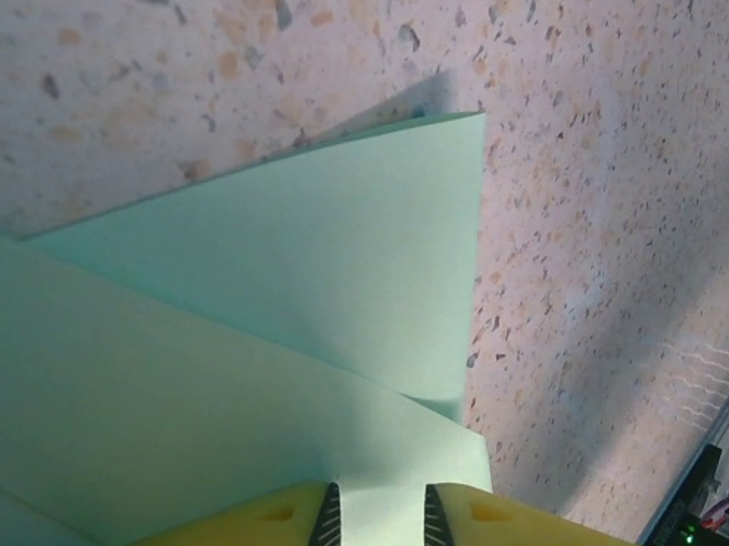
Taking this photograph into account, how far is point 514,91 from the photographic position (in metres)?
0.101

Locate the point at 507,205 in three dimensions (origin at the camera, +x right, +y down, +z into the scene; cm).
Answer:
(2.7, -1.3, 11.0)

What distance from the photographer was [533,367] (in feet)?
0.465

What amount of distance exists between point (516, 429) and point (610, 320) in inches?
2.12

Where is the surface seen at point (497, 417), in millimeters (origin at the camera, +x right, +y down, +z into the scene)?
(32, 35, 135)

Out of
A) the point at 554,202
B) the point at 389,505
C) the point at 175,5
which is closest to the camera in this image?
the point at 175,5

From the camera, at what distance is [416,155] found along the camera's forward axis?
8.0 centimetres

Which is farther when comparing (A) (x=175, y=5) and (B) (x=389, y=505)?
(B) (x=389, y=505)

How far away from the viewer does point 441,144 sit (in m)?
0.083

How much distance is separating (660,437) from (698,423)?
10.8 cm

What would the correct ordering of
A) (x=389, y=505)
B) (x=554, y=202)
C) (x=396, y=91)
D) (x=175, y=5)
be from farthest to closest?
(x=554, y=202) → (x=389, y=505) → (x=396, y=91) → (x=175, y=5)

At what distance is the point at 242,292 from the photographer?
0.219ft

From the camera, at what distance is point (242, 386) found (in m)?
0.070

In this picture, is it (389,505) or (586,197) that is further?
(586,197)

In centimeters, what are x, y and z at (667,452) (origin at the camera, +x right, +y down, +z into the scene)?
(17.5, 10.3, 32.0)

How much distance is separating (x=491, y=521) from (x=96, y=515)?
0.048 metres

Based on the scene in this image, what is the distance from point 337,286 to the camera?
0.076 meters

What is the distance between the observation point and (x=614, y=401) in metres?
0.207

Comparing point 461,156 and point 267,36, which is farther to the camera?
point 461,156

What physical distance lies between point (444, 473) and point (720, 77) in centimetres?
16.2

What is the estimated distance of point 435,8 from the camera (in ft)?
0.266

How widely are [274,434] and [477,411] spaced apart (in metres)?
0.063

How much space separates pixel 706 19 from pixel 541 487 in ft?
0.473
